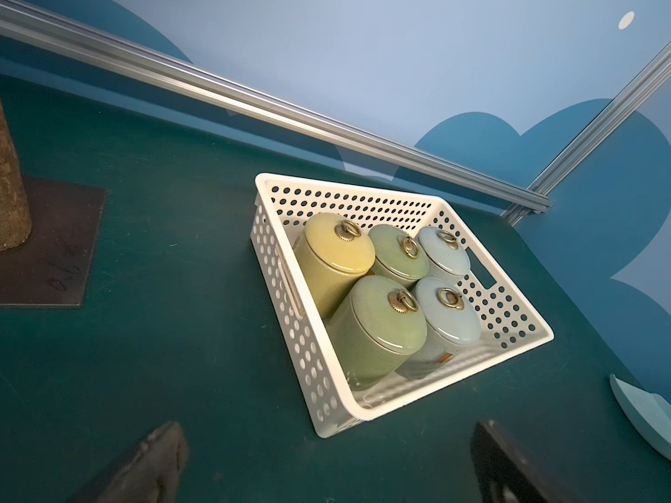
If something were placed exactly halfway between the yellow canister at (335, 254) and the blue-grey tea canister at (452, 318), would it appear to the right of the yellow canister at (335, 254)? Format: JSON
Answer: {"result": "yes"}
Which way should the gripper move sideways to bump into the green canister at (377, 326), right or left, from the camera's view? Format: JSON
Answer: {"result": "right"}
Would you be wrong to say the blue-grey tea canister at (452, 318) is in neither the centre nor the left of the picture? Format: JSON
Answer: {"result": "no"}
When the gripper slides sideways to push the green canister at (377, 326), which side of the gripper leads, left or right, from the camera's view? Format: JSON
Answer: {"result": "right"}
